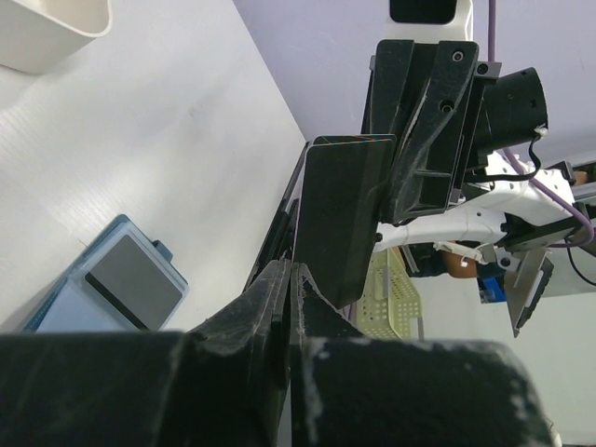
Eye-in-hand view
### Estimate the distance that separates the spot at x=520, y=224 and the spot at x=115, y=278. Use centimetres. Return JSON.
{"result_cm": 47.6}

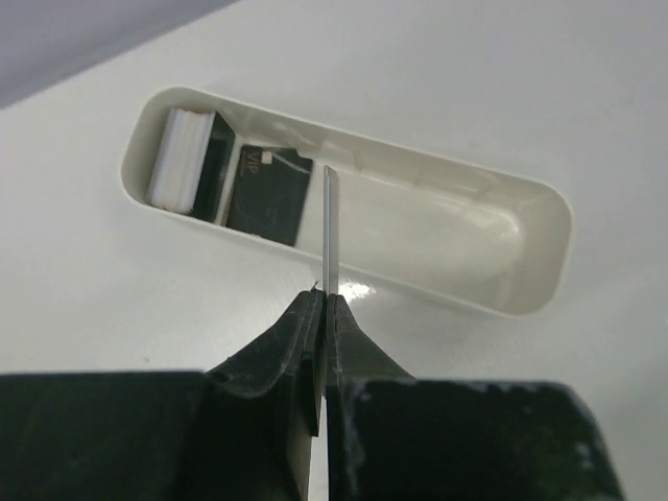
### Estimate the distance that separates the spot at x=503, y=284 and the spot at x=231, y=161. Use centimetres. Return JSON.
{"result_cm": 27.2}

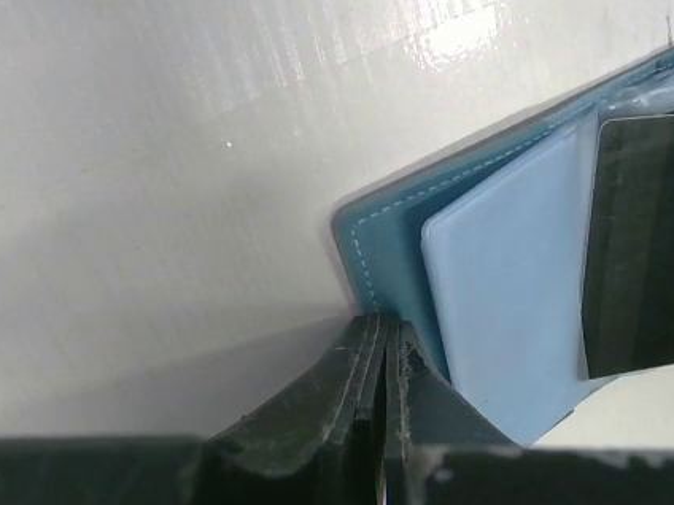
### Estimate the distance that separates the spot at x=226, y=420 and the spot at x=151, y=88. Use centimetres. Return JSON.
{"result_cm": 7.7}

